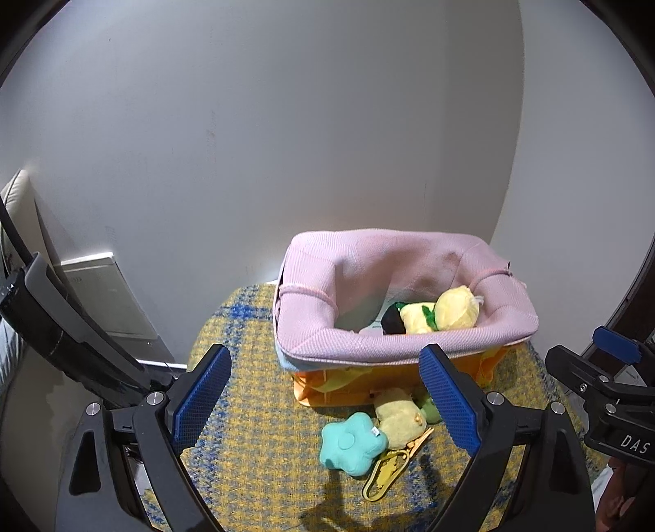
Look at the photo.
1. The yellow plush duck near column 455, row 313 — depth? Answer in a sentence.
The image puts the yellow plush duck near column 455, row 313 at a depth of 0.249 meters.
2. Could you tell me how far apart the teal plush near column 351, row 443 and the pink cloth liner near column 368, row 343 really are? Answer in a sentence.
In the real scene, the teal plush near column 351, row 443 and the pink cloth liner near column 368, row 343 are separated by 0.115 meters, point to point.
3. distance camera the pale yellow plush near column 399, row 417
Answer in a sentence.
The pale yellow plush near column 399, row 417 is at a depth of 0.243 meters.
4. Range to the yellow clip near column 389, row 470? Answer in a sentence.
As far as I can tell, the yellow clip near column 389, row 470 is 0.214 meters from the camera.
5. What's the spatial distance between the yellow clip near column 389, row 470 and the yellow plush duck near column 455, row 313? Answer in a sentence.
The distance from the yellow clip near column 389, row 470 to the yellow plush duck near column 455, row 313 is 0.196 meters.
6. whether pixel column 432, row 337 is farther from the viewer than pixel column 198, row 258
(yes/no)
no
